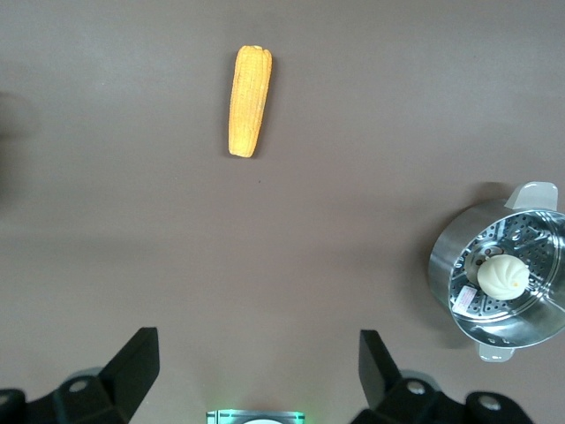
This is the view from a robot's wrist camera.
After mirroring the image left-to-right, would the white bun sit to the left or right of the yellow-orange corn?
Left
To get the yellow-orange corn sliding away from the white bun, which side of it do I hit, left or right, camera view?
Right
